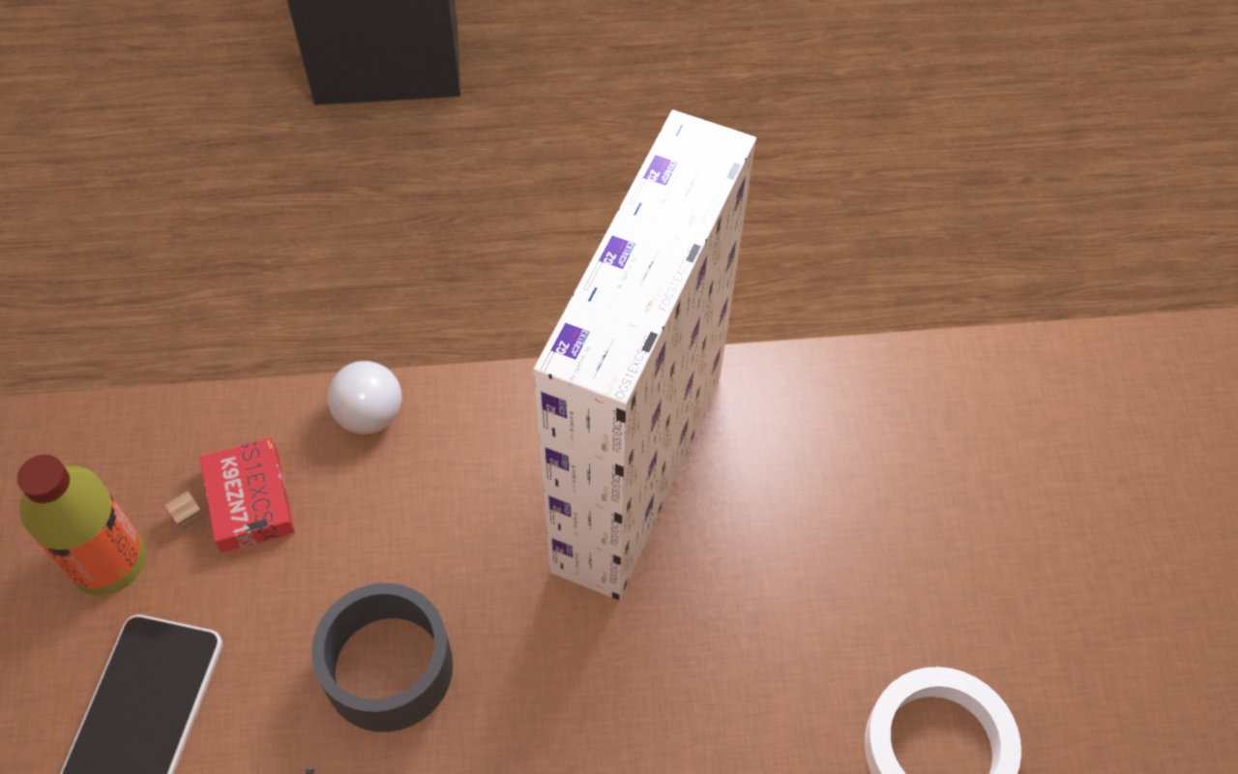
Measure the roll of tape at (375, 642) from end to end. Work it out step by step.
Actual span ≈ 10.2 cm
Edge pixels: (348, 592), (419, 721)
Span in the image = √((419 - 348)² + (721 - 592)²) = 147 px
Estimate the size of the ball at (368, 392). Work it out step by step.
Actual span ≈ 5.5 cm
Edge pixels: (338, 423), (390, 371)
Span in the image = √((390 - 338)² + (423 - 371)²) = 74 px
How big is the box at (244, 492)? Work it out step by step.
Actual span ≈ 7.8 cm
Edge pixels: (235, 447), (256, 543)
Span in the image = √((256 - 235)² + (543 - 447)²) = 98 px
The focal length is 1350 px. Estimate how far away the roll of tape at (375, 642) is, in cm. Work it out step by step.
Distance = focal length · actual span / span in the image = 1350 · 10.2 / 147 = 93.7 cm
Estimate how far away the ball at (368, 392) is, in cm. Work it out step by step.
Distance = focal length · actual span / span in the image = 1350 · 5.5 / 74 = 100.3 cm
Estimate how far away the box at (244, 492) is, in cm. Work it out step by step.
Distance = focal length · actual span / span in the image = 1350 · 7.8 / 98 = 107.4 cm
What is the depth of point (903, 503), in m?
1.047
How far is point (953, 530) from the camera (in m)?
1.036
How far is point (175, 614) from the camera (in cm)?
99.4
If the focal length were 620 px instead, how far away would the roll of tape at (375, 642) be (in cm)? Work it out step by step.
Distance = focal length · actual span / span in the image = 620 · 10.2 / 147 = 43.0 cm
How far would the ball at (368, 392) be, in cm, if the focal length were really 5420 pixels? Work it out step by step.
Distance = focal length · actual span / span in the image = 5420 · 5.5 / 74 = 402.8 cm
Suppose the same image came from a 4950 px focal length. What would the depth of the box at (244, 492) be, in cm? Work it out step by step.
Distance = focal length · actual span / span in the image = 4950 · 7.8 / 98 = 394.0 cm
